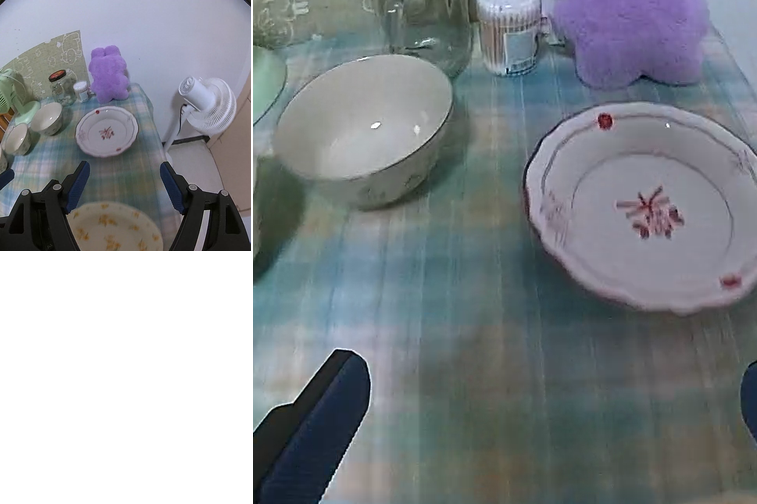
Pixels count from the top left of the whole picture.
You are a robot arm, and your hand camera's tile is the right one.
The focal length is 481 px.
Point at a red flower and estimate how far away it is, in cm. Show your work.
Position in the image: (655, 205)
Edge pixels: (637, 195), (669, 238)
Apparent span = √((669 − 637)² + (238 − 195)²) = 54 px
Real span ≈ 3.9 cm
Distance from the camera = focal length × real span ÷ apparent span = 481 × 3.9 ÷ 54 = 34.7 cm
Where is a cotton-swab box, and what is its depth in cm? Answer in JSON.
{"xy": [511, 25], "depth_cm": 38.6}
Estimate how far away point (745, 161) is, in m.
0.34
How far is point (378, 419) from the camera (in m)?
0.25
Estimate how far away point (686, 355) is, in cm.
27.7
